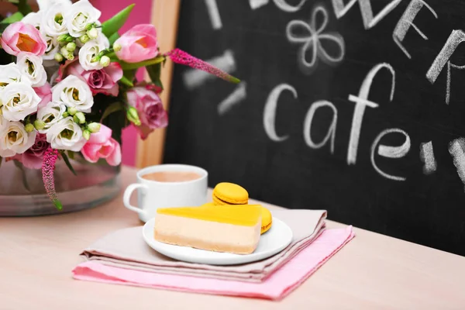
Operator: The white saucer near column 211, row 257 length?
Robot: 15.2 cm
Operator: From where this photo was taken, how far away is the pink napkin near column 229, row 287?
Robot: 93.5 cm
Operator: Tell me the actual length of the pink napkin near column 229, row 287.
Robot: 30.8 cm
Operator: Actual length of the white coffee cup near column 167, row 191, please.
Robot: 11.0 cm
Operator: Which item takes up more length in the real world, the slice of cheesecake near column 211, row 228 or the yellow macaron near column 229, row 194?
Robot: the slice of cheesecake
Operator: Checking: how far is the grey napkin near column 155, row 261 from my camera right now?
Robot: 97.4 cm
